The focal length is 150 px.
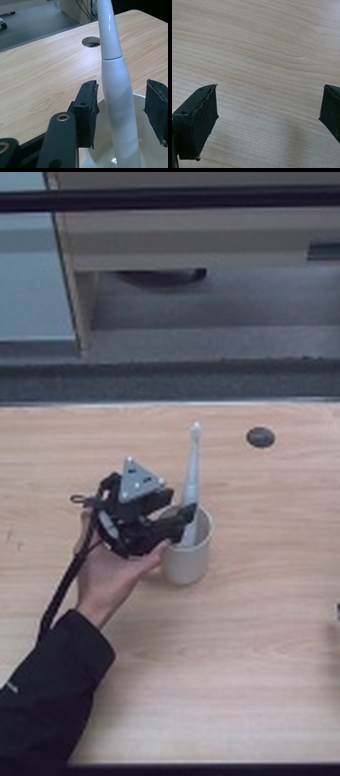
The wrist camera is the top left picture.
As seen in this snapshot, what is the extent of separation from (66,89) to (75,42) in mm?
151

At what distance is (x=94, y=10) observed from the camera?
5.410ft

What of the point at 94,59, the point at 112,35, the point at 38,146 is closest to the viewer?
the point at 38,146

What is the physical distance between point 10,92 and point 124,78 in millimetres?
239

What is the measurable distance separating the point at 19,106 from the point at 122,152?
0.19m

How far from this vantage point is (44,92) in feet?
0.90

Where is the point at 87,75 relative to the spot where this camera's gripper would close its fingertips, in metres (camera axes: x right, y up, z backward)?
(-0.018, 0.022, -0.184)

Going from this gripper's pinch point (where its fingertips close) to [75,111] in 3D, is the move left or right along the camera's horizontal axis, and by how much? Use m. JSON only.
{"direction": "left", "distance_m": 0.030}

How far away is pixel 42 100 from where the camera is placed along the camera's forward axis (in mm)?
262

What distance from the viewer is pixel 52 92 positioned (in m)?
0.27

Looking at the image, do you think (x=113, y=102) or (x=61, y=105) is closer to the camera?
(x=113, y=102)

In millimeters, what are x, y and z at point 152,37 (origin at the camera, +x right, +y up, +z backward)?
(178, 122, -376)

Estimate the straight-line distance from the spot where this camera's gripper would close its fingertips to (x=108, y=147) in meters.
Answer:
0.11

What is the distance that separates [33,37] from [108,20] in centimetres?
154.7

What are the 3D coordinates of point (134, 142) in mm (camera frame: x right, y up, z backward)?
(39, -46, -115)

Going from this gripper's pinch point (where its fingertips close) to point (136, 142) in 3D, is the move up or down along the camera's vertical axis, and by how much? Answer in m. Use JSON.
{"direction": "down", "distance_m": 0.041}

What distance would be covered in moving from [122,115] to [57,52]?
27.9 centimetres

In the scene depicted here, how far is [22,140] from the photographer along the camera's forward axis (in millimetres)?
219

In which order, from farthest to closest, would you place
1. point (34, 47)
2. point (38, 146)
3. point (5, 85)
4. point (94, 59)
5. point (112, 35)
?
point (34, 47) → point (94, 59) → point (5, 85) → point (112, 35) → point (38, 146)

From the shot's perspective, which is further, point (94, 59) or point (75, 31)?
point (75, 31)

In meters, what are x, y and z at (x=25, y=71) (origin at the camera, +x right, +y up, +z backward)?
(-0.112, 0.024, -0.312)

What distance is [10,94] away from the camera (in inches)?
10.87

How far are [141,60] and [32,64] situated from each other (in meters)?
0.23

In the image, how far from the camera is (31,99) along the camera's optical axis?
26.5 centimetres

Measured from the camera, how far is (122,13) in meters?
0.48

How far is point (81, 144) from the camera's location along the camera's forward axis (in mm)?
78

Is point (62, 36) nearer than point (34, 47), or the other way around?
point (34, 47)
